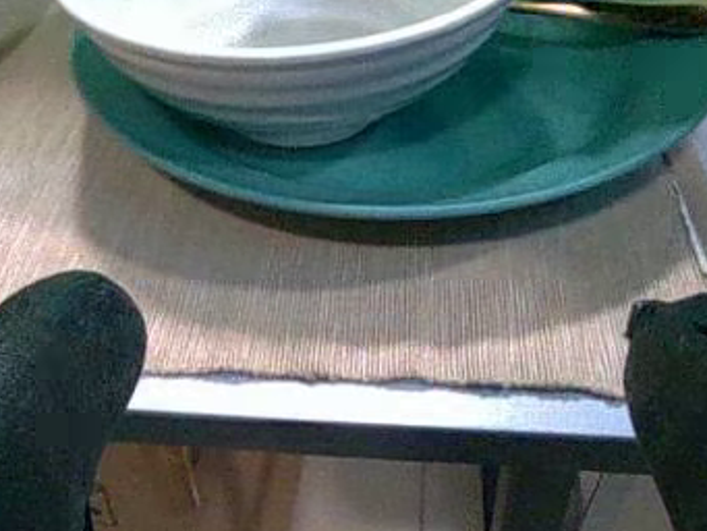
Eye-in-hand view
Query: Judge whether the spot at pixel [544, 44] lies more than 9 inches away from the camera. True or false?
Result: True.
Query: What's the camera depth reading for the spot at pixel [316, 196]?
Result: 9.6 inches.
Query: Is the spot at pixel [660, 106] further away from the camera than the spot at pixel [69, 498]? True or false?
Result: True.
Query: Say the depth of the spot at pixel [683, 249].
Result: 9.8 inches.
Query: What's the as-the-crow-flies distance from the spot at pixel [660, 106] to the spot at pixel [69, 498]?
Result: 9.3 inches.
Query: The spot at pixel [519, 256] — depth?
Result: 9.7 inches.
